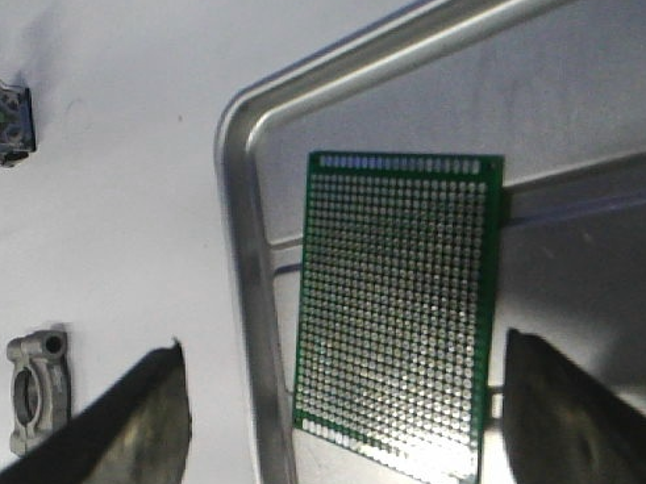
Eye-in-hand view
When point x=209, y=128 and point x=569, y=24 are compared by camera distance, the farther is point x=209, y=128.
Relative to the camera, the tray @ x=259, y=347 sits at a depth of 19.5 cm.
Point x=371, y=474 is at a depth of 17.2 cm.
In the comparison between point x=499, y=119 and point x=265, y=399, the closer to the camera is point x=499, y=119.
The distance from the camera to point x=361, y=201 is 17.0 cm.
